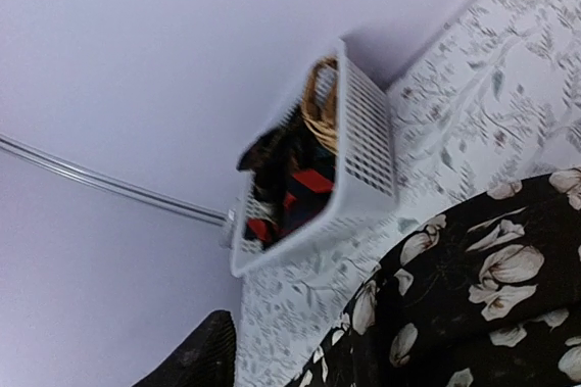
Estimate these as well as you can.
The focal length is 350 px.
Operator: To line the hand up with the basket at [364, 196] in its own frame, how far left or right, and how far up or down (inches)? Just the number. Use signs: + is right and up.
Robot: 1.4, -4.4
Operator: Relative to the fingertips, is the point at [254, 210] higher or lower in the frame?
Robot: higher
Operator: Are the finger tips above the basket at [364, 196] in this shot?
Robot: no
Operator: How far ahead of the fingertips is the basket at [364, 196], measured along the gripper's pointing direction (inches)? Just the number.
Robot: 9.3
